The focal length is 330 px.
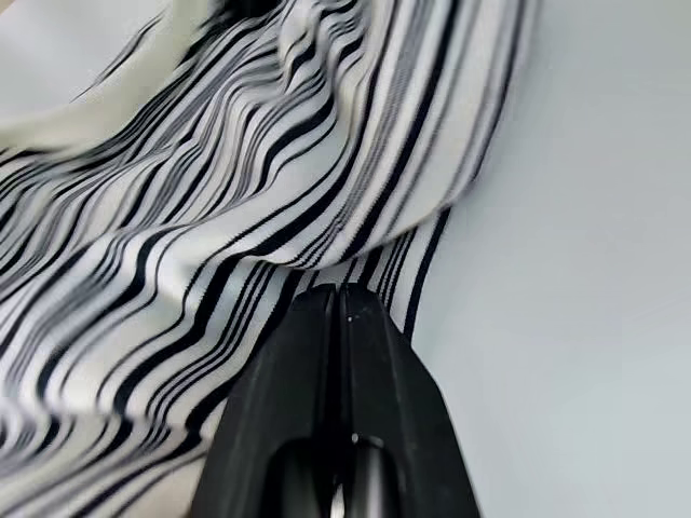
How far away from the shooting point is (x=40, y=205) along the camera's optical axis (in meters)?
0.143

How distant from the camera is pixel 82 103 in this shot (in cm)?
16.1

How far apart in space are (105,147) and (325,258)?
136 mm

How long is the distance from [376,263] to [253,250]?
36mm

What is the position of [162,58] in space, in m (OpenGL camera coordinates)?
(-0.090, 0.106, -0.157)

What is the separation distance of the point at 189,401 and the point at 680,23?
0.621 feet

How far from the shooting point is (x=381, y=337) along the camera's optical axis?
0.217ft

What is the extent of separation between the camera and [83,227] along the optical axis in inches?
5.20

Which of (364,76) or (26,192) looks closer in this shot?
(364,76)

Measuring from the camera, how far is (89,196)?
0.140 metres

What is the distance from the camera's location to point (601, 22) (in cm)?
10.6

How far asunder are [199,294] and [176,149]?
0.278ft

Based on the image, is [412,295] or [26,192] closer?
[412,295]

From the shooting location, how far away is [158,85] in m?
0.156

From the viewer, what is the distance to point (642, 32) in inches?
4.04

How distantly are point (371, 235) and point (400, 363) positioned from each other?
0.041 meters

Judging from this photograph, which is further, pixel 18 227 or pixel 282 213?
pixel 18 227

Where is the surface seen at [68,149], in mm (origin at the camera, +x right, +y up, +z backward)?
(-134, 61, -155)

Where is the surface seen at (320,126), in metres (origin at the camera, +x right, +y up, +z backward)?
(-0.010, 0.049, -0.107)

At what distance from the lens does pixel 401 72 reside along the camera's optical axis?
0.088 metres
